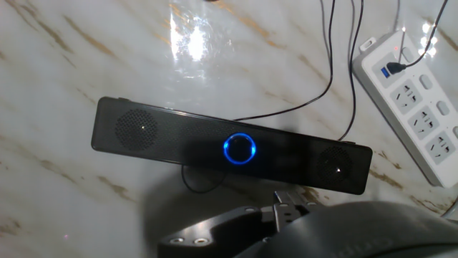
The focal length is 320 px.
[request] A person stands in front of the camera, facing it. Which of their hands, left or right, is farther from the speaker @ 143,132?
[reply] left
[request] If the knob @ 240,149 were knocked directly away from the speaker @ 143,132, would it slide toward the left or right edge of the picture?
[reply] right
